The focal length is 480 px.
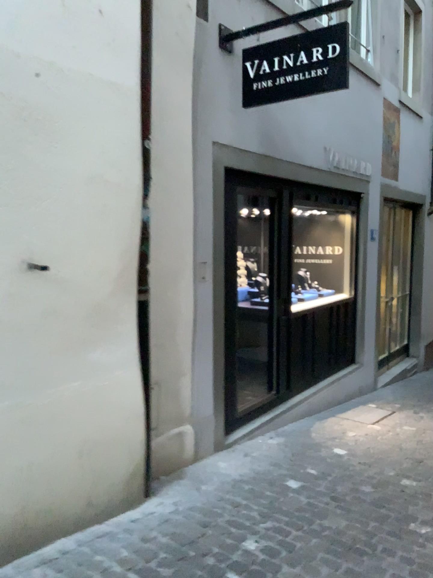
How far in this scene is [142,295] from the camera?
2.63 m

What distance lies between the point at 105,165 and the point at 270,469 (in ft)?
7.54

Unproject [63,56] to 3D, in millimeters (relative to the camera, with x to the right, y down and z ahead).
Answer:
(-639, -947, 2021)

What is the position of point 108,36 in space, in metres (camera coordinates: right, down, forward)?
(-0.50, -1.14, 2.22)

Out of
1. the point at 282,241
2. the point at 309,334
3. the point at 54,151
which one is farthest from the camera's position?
the point at 309,334

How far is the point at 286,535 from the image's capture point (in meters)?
2.47

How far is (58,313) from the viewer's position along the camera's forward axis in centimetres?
212

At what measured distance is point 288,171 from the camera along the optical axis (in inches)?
168

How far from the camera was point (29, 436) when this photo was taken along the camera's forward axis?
204 cm

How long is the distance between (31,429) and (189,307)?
142 centimetres

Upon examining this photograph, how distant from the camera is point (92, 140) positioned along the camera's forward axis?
7.15ft

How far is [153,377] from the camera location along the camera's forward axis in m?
3.02

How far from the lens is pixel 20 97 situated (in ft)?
6.17

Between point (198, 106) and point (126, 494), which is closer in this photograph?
point (126, 494)

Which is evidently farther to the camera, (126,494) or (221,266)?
(221,266)

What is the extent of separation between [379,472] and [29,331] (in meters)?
2.71

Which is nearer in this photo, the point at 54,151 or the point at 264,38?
the point at 54,151

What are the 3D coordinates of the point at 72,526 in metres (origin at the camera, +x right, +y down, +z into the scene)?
(-0.68, 1.15, 2.28)

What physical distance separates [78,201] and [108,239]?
0.81ft

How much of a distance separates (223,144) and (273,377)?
2167 mm

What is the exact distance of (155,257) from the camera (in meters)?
2.90

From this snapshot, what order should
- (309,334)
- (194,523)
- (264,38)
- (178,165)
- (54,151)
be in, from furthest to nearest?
(309,334) → (264,38) → (178,165) → (194,523) → (54,151)

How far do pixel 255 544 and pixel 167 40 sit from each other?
278 cm
